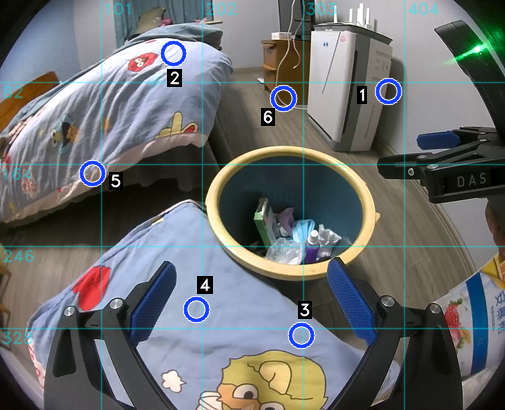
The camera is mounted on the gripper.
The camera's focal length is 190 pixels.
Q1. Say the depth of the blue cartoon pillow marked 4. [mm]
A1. 208 millimeters.

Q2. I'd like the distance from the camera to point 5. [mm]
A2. 372 millimeters.

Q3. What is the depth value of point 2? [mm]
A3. 298 millimeters.

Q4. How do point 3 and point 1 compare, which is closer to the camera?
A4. Point 3.

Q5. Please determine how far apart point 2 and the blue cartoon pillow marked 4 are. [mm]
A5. 485 millimeters.

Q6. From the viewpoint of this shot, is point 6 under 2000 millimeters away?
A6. Yes.

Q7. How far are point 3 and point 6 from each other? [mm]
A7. 1394 millimeters.

